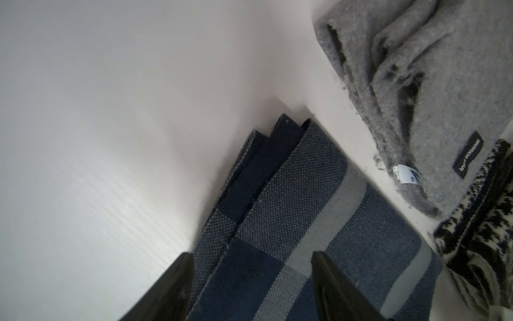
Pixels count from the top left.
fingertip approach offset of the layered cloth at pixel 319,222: 5.6 cm
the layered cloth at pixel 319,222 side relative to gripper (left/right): right
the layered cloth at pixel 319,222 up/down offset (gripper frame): down: 3.3 cm
